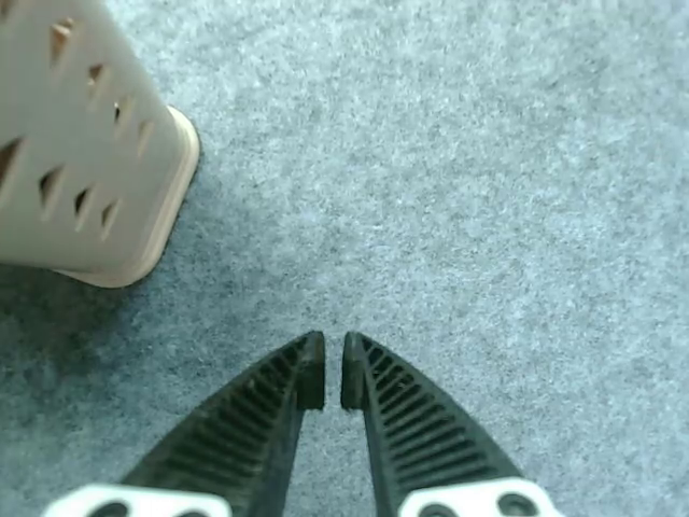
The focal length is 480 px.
Operator: how far away is the spot at (188, 100) from the camera in this shot
I need it in m.
Robot: 0.192 m
Operator: Would the spot at (291, 194) be more than 0.1 m from the camera in this shot? Yes or no?
Robot: Yes
Operator: How long would a straight line from the spot at (198, 42) to the spot at (9, 472) be? I need it in m.
Robot: 0.175 m
